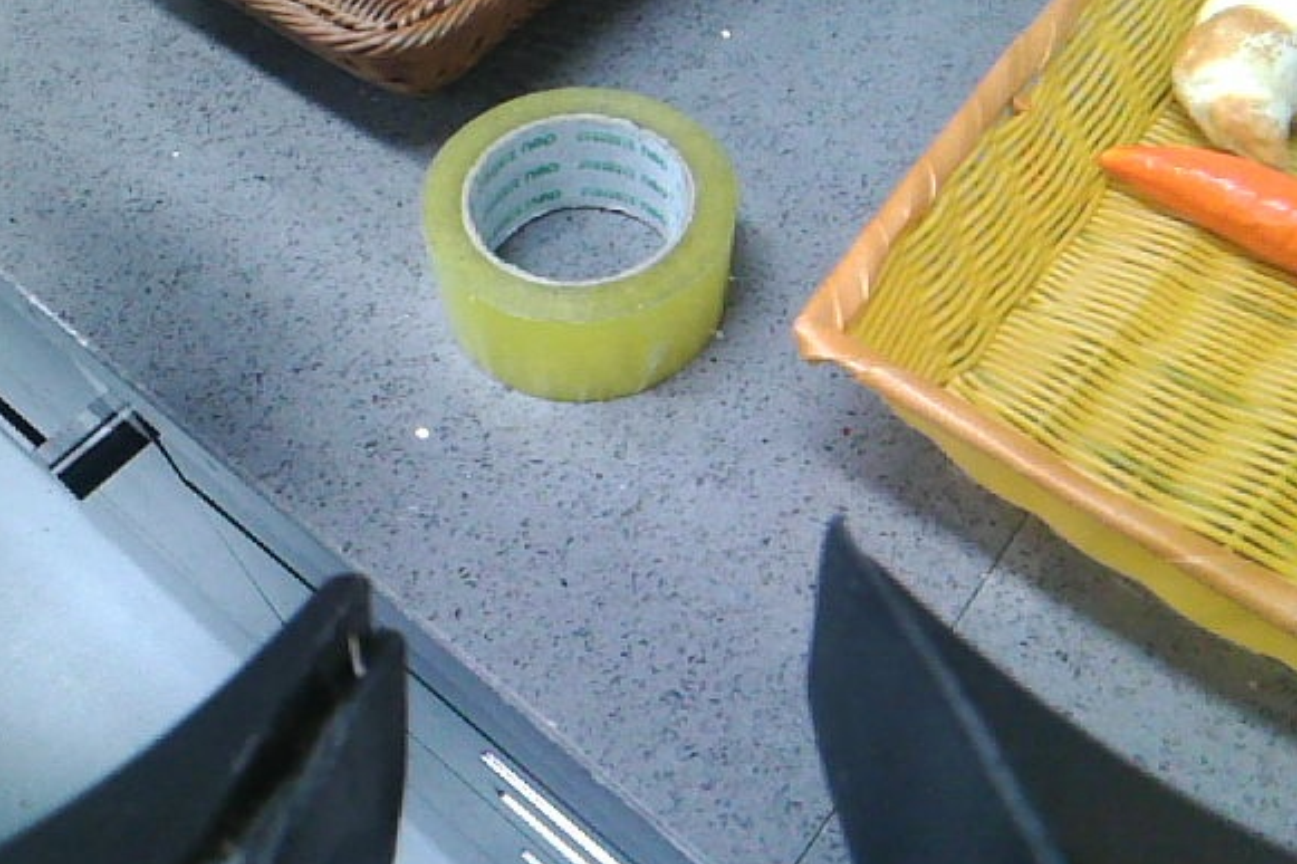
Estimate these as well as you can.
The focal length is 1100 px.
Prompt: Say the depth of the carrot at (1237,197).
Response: 38.8 centimeters

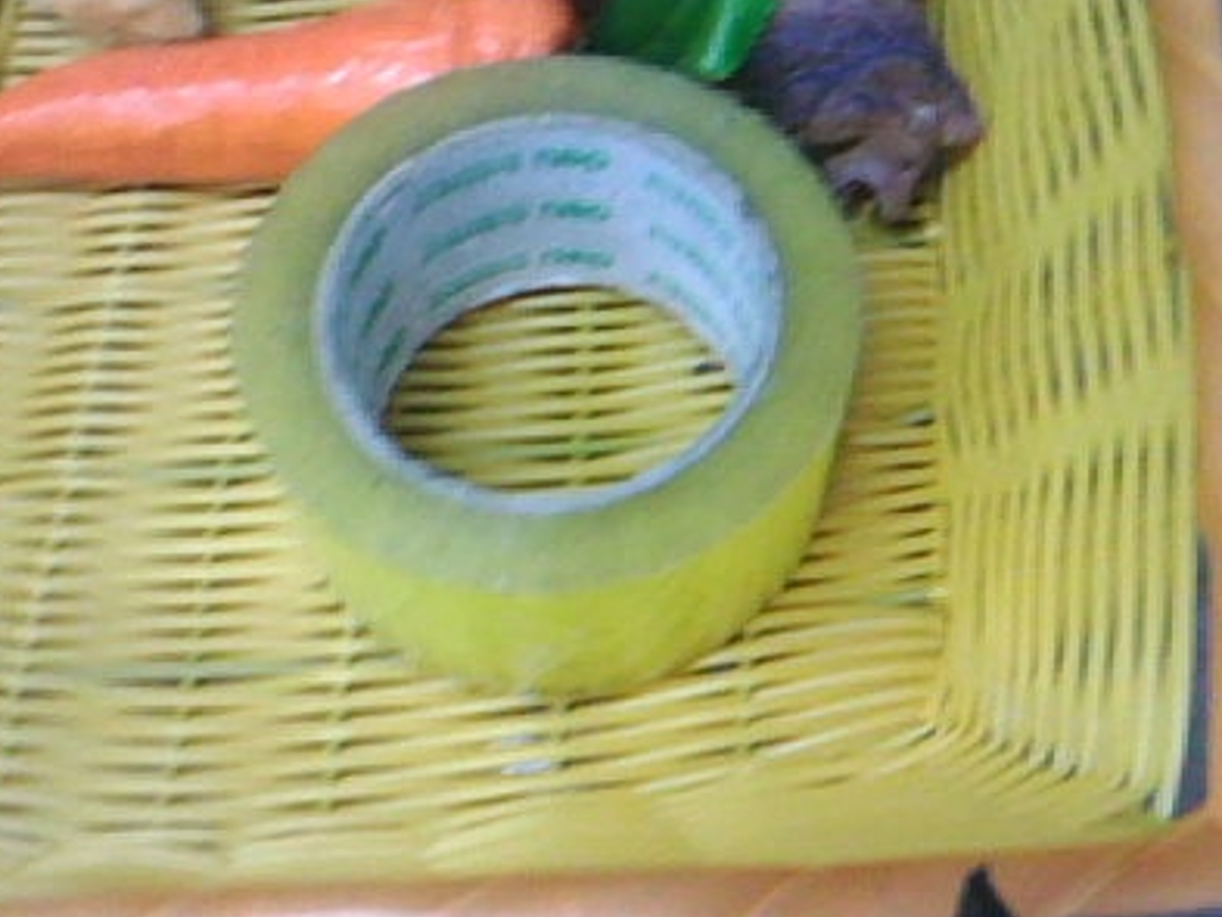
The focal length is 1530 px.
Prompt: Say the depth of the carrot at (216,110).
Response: 32.3 centimeters

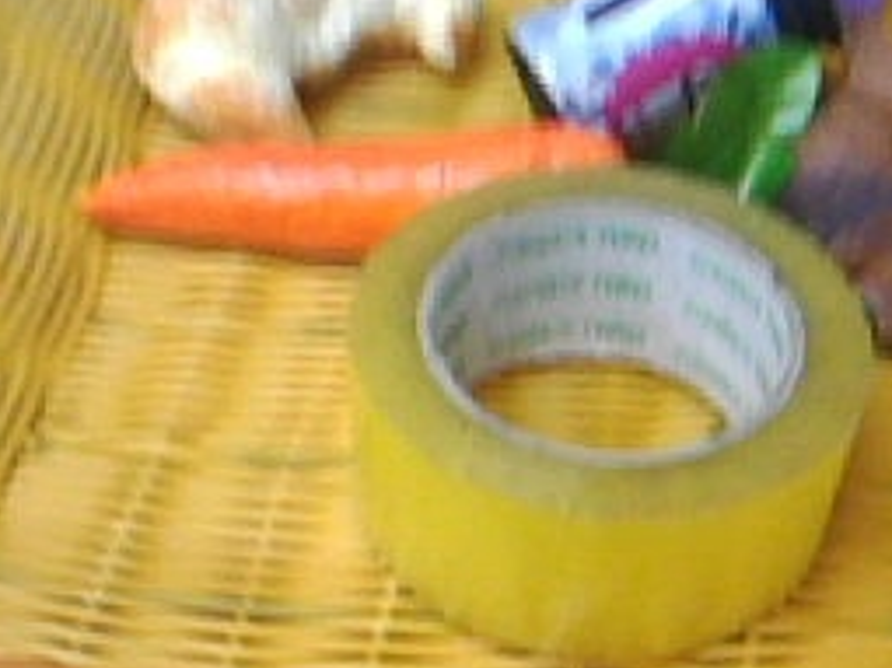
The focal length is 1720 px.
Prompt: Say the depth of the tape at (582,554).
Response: 33.4 centimeters

